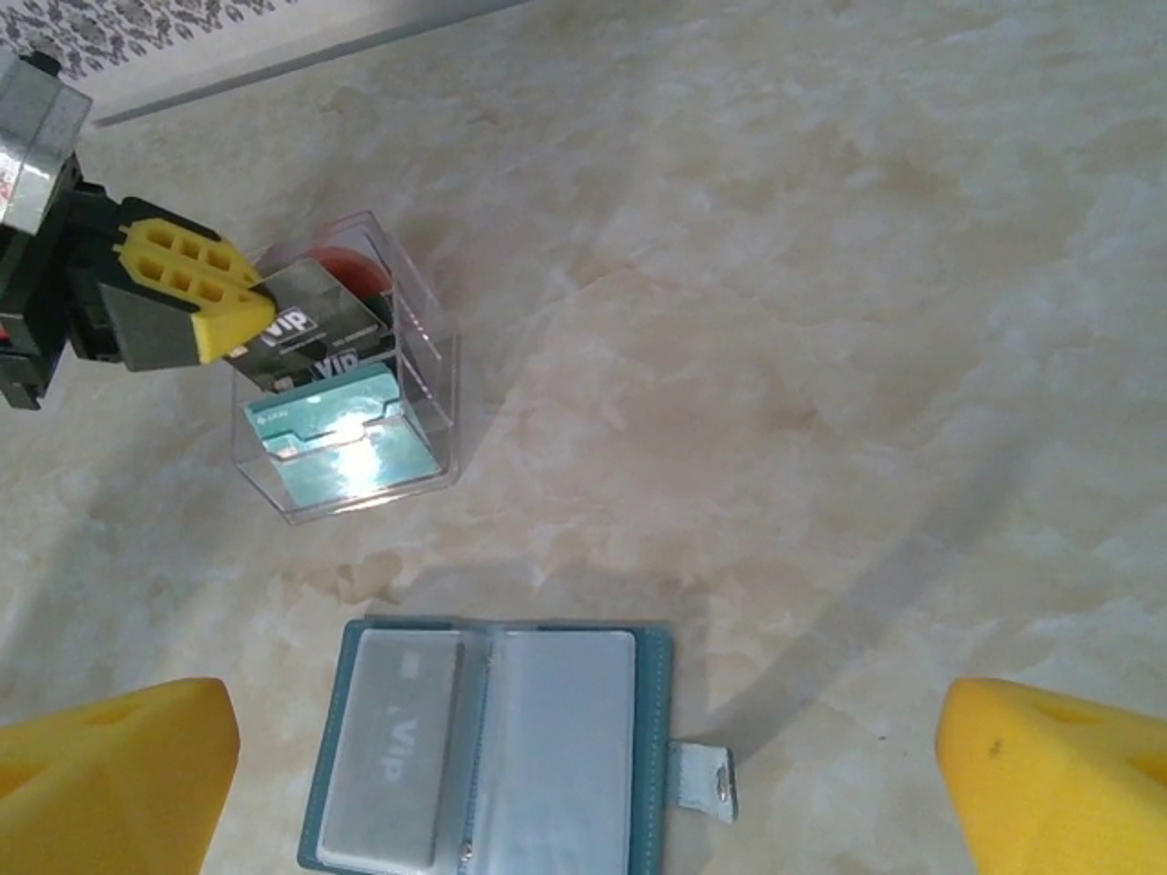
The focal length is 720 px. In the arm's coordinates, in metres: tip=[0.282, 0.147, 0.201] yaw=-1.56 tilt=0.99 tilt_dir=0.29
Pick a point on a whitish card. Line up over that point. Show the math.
Whitish card: pixel (392, 748)
Going straight down, the gripper lands at: (795, 781)
Offset right in the picture: about -0.161 m
Offset up in the picture: about 0.016 m
Picture right, in the arm's axes = (cos(yaw), sin(yaw)) = (cos(-1.56), sin(-1.56)) = (0.011, -1.000)
Picture up, in the arm's axes = (-sin(yaw), cos(yaw)) = (1.000, 0.011)
Move = offset right * picture right + offset up * picture up = -0.161 * (0.011, -1.000) + 0.016 * (1.000, 0.011) = (0.014, 0.161) m
Target = tip + move = (0.282, 0.147) + (0.014, 0.161) = (0.296, 0.308) m
Distance to move = sqrt(0.014^2 + 0.161^2) = 0.162 m
Lined up already (within 0.02 m)? 0.162 >= 0.02, so no
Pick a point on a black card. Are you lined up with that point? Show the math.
Black card: pixel (314, 314)
Going straight down, the gripper lands at: (795, 781)
Offset right in the picture: about -0.184 m
Offset up in the picture: about 0.201 m
Picture right, in the arm's axes = (cos(yaw), sin(yaw)) = (cos(-1.56), sin(-1.56)) = (0.011, -1.000)
Picture up, in the arm's axes = (-sin(yaw), cos(yaw)) = (1.000, 0.011)
Move = offset right * picture right + offset up * picture up = -0.184 * (0.011, -1.000) + 0.201 * (1.000, 0.011) = (0.199, 0.186) m
Target = tip + move = (0.282, 0.147) + (0.199, 0.186) = (0.481, 0.333) m
Distance to move = sqrt(0.199^2 + 0.186^2) = 0.272 m
Lined up (within 0.02 m)? 0.272 >= 0.02, so no
